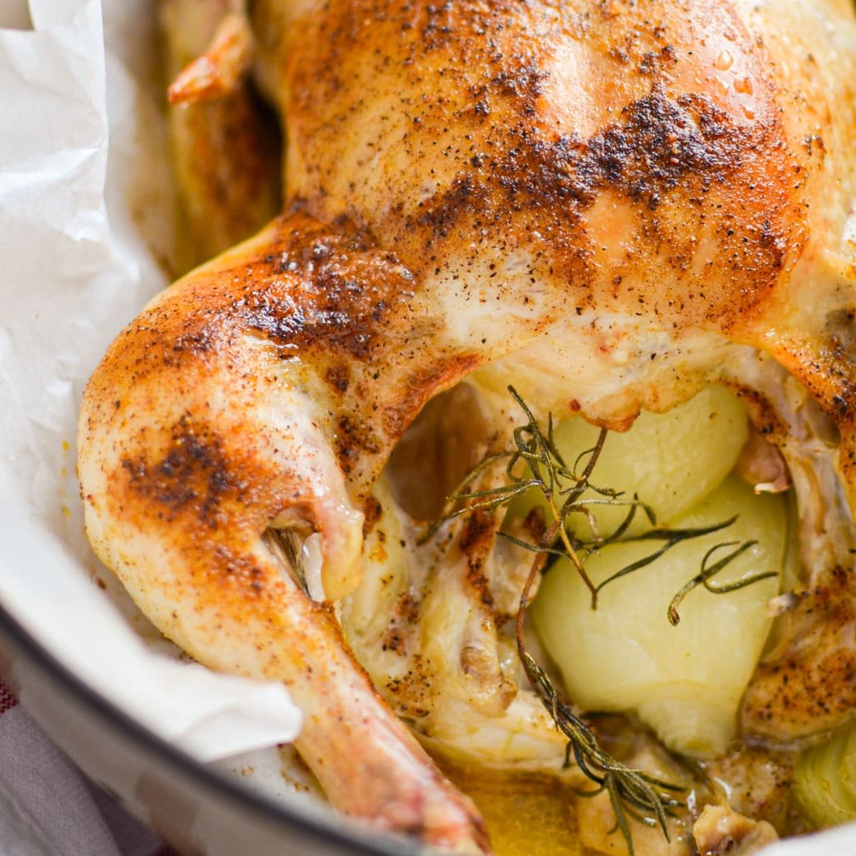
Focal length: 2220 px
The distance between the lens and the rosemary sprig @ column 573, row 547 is 42.4 cm.
